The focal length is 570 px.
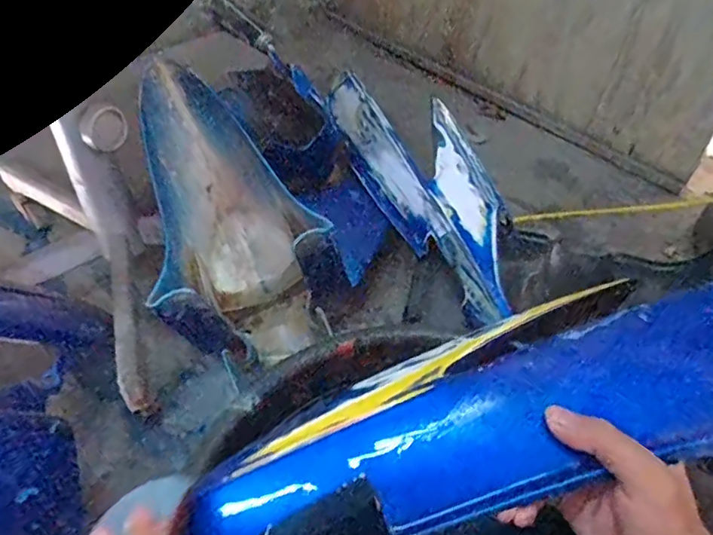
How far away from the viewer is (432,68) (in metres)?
1.240

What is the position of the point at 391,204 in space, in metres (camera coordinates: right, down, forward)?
(0.051, -0.091, 0.828)

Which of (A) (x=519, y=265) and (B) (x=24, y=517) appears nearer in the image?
(B) (x=24, y=517)

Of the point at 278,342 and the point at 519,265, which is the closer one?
the point at 278,342

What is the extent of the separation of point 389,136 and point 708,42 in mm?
483

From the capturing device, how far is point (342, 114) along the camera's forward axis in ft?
3.273

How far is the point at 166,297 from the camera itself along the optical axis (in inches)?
24.02

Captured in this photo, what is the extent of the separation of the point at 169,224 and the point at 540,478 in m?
0.550

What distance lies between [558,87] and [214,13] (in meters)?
0.862

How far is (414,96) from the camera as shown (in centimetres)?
131.2

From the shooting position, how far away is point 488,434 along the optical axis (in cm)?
32.9

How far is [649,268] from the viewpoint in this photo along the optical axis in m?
0.805

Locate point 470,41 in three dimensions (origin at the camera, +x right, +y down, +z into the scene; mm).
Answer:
(244, -482, 1225)

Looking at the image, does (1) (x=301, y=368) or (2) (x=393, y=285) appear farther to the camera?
(2) (x=393, y=285)

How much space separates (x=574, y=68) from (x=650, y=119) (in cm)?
16.1

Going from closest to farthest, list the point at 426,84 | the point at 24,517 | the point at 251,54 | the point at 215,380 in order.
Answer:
the point at 24,517 → the point at 215,380 → the point at 426,84 → the point at 251,54

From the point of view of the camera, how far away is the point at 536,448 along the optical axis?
1.059 feet

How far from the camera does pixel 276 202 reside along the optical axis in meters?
0.760

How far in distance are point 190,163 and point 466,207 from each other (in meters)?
0.365

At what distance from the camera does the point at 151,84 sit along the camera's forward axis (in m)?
0.711

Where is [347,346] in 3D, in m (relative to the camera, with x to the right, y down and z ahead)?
(-0.007, 0.065, 0.471)

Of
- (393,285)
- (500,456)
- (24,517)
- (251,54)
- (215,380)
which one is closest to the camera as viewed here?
(500,456)

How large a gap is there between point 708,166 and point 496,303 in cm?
68.8
